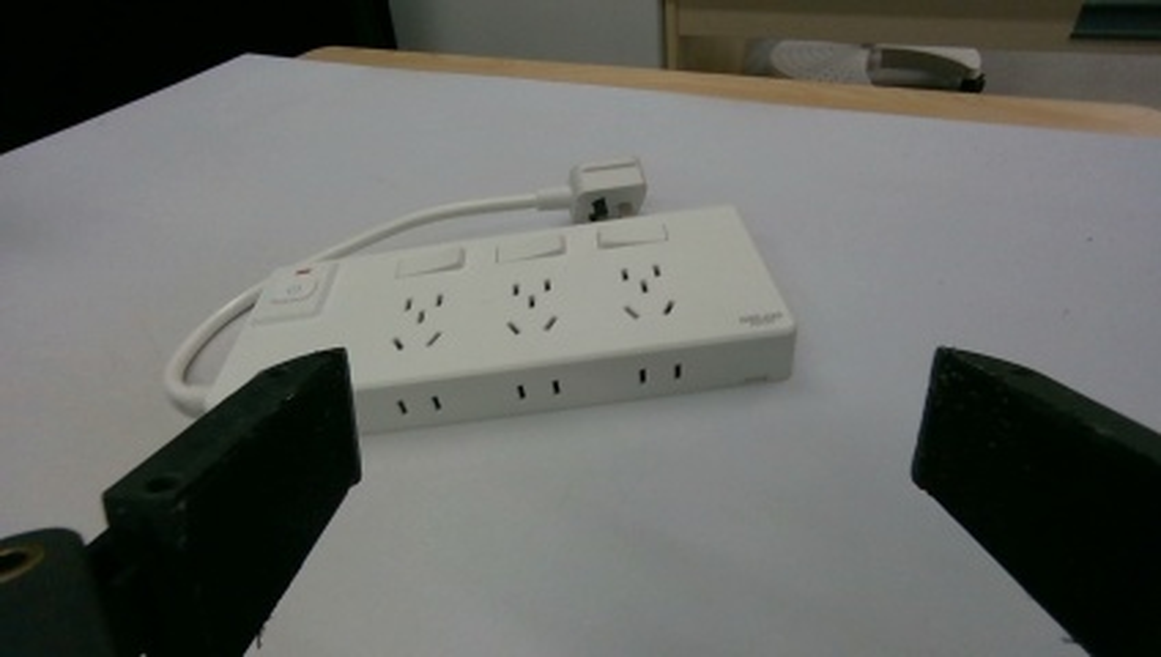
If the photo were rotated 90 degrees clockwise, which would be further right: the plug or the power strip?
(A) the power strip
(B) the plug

B

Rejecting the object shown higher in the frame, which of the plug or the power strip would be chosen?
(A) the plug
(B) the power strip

B

